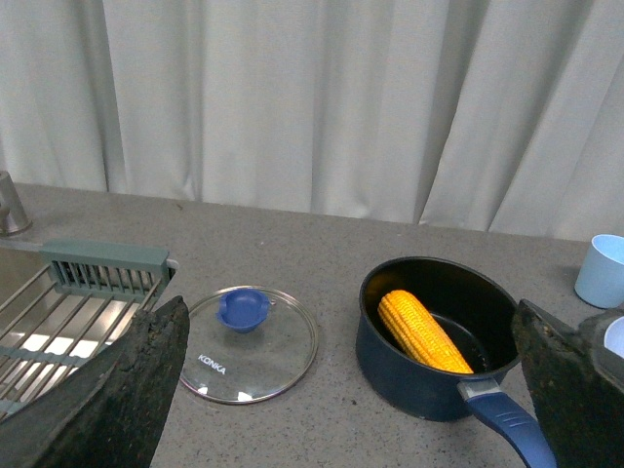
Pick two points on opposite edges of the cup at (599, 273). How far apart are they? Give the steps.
Actual span ~ 10.3 cm
Edges: (599, 235), (599, 307)
Span in the image = 307 - 235 = 72 px
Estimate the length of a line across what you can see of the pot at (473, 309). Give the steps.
Actual span ~ 15.6 cm
Edges: (438, 421), (498, 286)
Span in the image = sqrt((498 - 438)**2 + (421 - 286)**2) = 148 px
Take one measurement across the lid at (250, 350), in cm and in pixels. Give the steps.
Actual span ~ 12.5 cm
Edges: (243, 403), (260, 287)
Span in the image = sqrt((260 - 243)**2 + (403 - 287)**2) = 117 px
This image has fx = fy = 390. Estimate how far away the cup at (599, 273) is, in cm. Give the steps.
Depth = focal length * actual span / span in the image = 390 * 10.3 / 72 = 55.8 cm
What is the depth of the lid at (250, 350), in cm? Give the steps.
Depth = focal length * actual span / span in the image = 390 * 12.5 / 117 = 41.7 cm
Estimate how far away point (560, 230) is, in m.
0.694
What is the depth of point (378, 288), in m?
0.455
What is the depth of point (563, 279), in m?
0.601
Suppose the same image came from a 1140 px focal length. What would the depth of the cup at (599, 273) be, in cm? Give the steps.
Depth = focal length * actual span / span in the image = 1140 * 10.3 / 72 = 163.1 cm
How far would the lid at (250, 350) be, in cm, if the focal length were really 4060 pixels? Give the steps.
Depth = focal length * actual span / span in the image = 4060 * 12.5 / 117 = 433.8 cm
